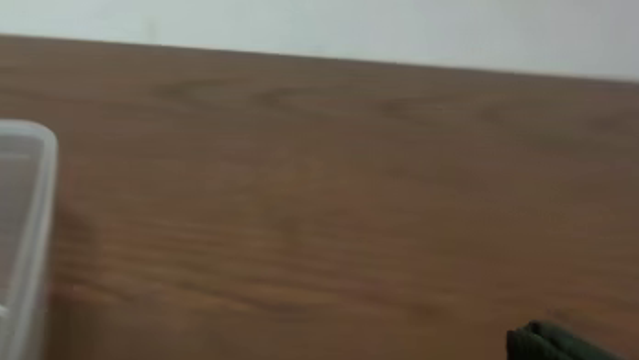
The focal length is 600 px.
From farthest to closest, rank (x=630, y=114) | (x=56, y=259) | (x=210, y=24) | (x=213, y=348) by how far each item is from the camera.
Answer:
(x=630, y=114) → (x=210, y=24) → (x=56, y=259) → (x=213, y=348)

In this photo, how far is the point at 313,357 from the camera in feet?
1.017

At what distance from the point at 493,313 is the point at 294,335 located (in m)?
0.117

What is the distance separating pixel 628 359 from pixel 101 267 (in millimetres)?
290

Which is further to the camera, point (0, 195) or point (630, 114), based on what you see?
point (630, 114)

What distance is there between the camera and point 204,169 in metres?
0.425

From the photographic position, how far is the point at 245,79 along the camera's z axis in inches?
21.77

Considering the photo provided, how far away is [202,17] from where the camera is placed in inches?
22.49

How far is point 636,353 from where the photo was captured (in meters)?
0.357

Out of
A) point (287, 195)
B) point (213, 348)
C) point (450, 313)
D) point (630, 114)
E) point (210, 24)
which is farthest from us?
point (630, 114)

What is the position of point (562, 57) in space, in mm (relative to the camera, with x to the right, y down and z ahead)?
(246, -127, 650)

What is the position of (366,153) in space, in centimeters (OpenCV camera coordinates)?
(3.4, -2.2, 48.1)

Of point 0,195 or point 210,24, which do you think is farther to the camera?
point 210,24

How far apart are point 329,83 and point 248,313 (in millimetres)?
304

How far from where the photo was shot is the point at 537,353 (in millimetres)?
96

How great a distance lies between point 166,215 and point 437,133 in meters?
0.254

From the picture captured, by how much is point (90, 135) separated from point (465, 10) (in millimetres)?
382

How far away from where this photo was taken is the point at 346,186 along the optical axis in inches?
17.26

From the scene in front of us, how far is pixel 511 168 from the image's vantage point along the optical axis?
49.9 cm

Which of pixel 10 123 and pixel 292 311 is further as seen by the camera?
pixel 10 123

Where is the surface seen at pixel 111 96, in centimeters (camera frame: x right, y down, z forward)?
(-18.0, -7.2, 49.2)

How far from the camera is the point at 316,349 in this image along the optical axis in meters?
0.314

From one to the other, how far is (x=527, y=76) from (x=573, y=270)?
1.013ft
